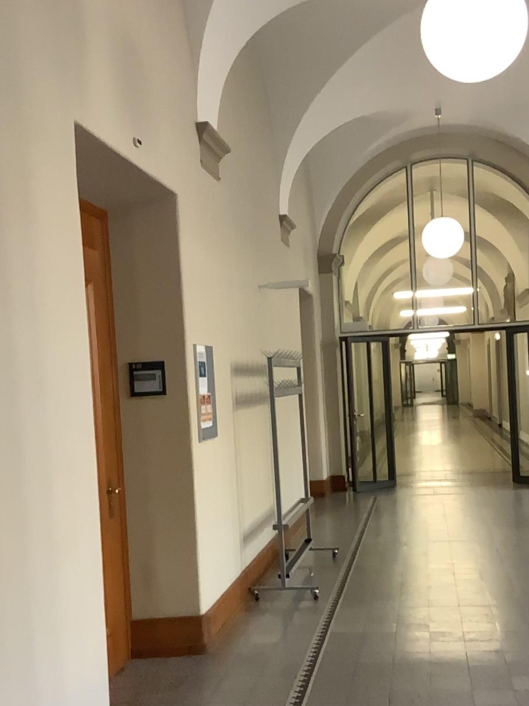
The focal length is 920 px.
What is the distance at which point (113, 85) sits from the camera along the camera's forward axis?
173 inches

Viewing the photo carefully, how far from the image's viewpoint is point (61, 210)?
11.7 ft

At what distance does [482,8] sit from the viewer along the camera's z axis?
4154 millimetres

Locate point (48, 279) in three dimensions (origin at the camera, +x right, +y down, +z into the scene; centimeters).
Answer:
(-80, -27, 340)

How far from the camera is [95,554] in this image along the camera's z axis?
377 centimetres

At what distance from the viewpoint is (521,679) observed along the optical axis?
4416 millimetres

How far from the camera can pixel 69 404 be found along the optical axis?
3.50m

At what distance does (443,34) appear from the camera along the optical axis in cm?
423

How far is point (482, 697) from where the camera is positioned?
4231mm

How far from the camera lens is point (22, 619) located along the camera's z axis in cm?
299
